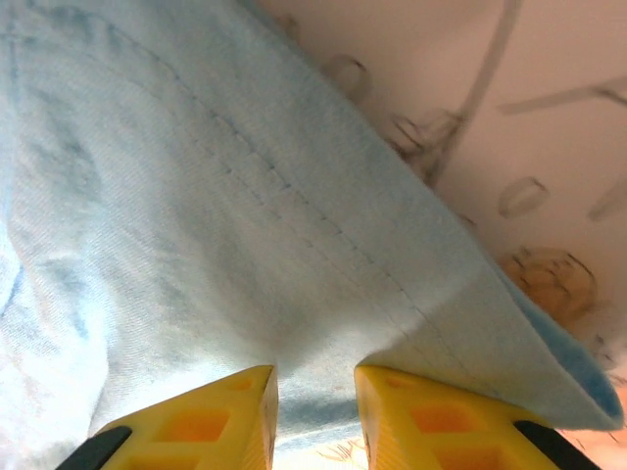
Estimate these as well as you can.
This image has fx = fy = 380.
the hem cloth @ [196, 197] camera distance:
0.067m
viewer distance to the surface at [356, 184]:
0.060m
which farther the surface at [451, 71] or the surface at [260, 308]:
The surface at [260, 308]
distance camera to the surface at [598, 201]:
0.052m
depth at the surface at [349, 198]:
0.062m
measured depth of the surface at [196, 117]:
0.061m
